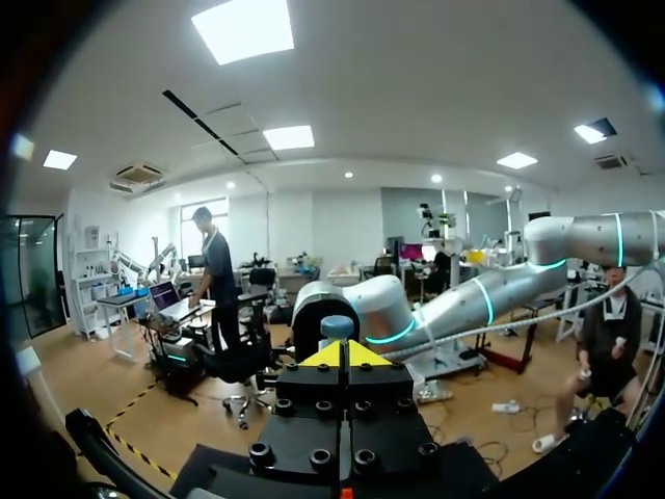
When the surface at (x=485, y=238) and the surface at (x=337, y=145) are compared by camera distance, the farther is the surface at (x=485, y=238).
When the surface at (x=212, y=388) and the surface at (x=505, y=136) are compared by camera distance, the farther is the surface at (x=505, y=136).
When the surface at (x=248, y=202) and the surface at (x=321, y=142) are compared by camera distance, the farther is the surface at (x=248, y=202).
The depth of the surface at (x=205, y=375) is 1.70m.
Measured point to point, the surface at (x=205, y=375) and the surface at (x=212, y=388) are 0.26m apart.
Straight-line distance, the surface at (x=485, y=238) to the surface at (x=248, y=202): 5.76m.
